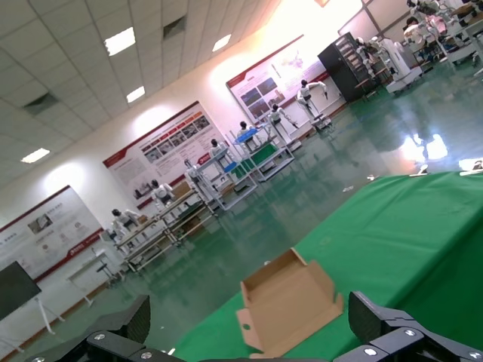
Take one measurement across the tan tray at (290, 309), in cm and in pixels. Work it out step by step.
True span ≈ 29.7 cm
Opposite edges: (241, 332), (326, 273)
Span in the image = √((326 − 241)² + (332 − 273)²) = 103 px
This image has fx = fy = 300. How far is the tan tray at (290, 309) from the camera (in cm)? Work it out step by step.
Depth = focal length × true span ÷ span in the image = 300 × 29.7 ÷ 103 = 86.5 cm
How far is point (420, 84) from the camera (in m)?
6.283
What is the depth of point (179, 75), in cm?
832.8
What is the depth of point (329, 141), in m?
6.956
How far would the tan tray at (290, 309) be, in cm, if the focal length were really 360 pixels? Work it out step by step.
Depth = focal length × true span ÷ span in the image = 360 × 29.7 ÷ 103 = 103.8 cm
